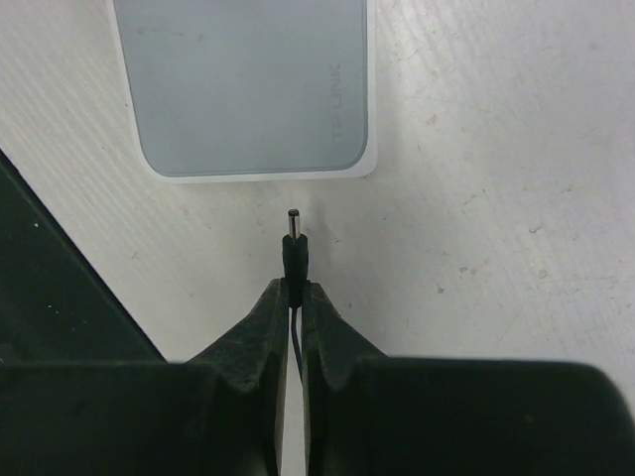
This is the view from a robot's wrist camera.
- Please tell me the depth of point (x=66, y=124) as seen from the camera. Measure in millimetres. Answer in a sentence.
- Along the camera's viewing axis, point (x=66, y=124) is 144 millimeters out.
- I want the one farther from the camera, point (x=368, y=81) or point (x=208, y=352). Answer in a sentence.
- Measured from the camera, the farther of point (x=368, y=81) and point (x=208, y=352) is point (x=368, y=81).
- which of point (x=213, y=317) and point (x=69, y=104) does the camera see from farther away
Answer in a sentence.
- Measured from the camera, the farther of point (x=213, y=317) and point (x=69, y=104) is point (x=213, y=317).
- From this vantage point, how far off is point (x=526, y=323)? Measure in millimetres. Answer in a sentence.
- The picture puts point (x=526, y=323) at a depth of 158 millimeters.
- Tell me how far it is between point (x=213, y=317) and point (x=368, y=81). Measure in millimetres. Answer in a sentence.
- As the crow flies, point (x=213, y=317) to point (x=368, y=81) is 105 millimeters.
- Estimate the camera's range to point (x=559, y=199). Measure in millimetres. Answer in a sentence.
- Point (x=559, y=199) has a depth from the camera of 141 millimeters.
